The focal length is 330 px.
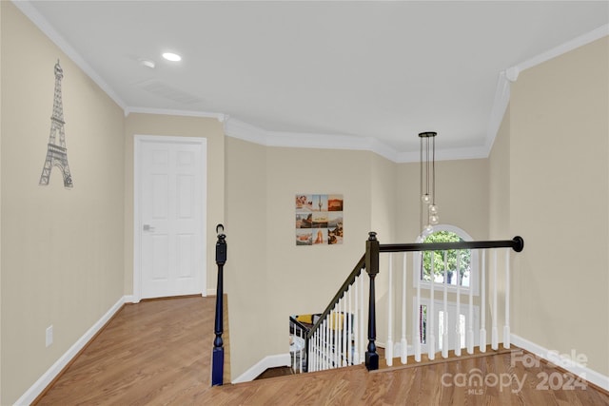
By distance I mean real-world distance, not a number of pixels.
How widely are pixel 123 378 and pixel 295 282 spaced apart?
3533 millimetres

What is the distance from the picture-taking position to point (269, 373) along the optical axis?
5430 mm

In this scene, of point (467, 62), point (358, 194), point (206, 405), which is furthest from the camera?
point (358, 194)

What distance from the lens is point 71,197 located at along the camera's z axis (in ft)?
8.96

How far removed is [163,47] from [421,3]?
2009 millimetres

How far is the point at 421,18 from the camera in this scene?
89.6 inches

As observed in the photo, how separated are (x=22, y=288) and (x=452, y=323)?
6888mm

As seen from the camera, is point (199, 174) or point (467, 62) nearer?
point (467, 62)

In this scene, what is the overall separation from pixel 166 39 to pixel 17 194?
4.99ft

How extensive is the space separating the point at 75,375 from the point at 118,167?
7.52 ft

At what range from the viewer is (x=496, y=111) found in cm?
411

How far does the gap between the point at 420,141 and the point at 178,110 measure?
4328 millimetres

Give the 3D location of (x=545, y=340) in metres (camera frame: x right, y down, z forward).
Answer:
(1.95, 1.12, 2.65)

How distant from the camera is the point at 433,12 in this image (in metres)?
2.21

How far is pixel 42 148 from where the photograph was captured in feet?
7.56

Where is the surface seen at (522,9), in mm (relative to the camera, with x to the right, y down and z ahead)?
(1449, -1282, 2178)

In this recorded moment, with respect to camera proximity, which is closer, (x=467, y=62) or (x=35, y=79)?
(x=35, y=79)

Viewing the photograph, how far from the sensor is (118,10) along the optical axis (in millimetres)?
2209

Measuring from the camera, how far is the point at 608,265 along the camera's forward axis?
89.5 inches

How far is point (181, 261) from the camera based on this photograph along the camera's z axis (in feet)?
14.4

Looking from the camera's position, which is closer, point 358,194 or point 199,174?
point 199,174

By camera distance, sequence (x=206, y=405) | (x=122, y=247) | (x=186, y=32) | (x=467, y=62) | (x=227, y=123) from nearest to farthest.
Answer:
1. (x=206, y=405)
2. (x=186, y=32)
3. (x=467, y=62)
4. (x=122, y=247)
5. (x=227, y=123)

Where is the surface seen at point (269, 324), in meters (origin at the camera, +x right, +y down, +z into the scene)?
(-0.59, 2.06, 5.54)
